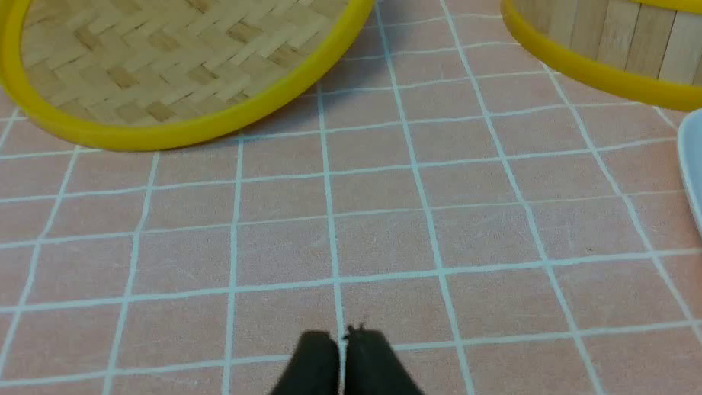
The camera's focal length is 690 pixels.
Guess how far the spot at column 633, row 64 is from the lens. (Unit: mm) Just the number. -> 398
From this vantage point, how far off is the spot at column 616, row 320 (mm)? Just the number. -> 294
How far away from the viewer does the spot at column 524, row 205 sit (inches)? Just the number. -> 13.7
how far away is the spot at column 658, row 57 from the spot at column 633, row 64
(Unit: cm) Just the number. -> 1.4
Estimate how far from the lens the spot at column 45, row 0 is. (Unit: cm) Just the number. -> 45.1
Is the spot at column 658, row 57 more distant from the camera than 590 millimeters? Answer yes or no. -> no
